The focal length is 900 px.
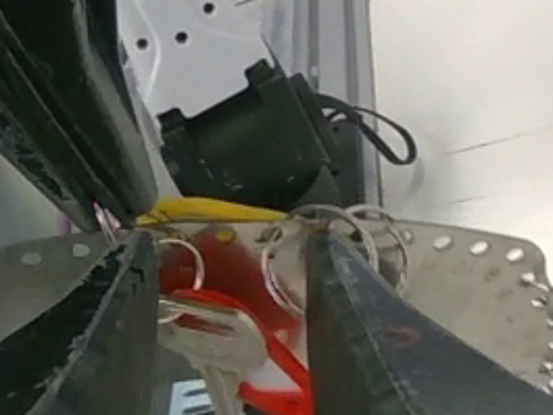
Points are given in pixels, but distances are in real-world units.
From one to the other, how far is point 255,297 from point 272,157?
297 millimetres

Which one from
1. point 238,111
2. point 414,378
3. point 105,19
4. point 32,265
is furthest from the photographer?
point 238,111

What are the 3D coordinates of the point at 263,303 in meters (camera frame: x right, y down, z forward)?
(-0.003, 0.019, 0.181)

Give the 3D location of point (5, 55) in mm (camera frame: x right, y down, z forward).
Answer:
(-40, -22, 128)

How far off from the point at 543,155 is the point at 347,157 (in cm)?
11.7

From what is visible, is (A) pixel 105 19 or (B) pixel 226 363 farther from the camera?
(B) pixel 226 363

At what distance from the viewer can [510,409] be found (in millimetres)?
79

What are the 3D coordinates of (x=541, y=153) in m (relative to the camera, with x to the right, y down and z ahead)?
(0.153, -0.032, 0.528)

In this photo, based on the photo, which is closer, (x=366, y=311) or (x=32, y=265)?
(x=366, y=311)

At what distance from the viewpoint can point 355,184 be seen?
0.55m

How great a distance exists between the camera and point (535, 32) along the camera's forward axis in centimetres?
60.0

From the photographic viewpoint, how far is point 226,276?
17.9 cm

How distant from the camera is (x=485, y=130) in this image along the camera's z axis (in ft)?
1.83

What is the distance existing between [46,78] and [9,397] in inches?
2.54

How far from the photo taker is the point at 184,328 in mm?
183

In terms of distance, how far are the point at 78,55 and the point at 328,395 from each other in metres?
0.06

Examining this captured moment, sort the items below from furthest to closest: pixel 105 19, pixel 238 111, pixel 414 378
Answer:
pixel 238 111, pixel 105 19, pixel 414 378

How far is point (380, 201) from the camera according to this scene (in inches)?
21.76

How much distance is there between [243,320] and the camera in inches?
7.15

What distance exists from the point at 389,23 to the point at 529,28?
0.359 ft

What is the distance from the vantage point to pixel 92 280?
117 mm

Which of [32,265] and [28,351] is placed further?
[32,265]

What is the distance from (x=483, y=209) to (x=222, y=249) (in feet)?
1.19
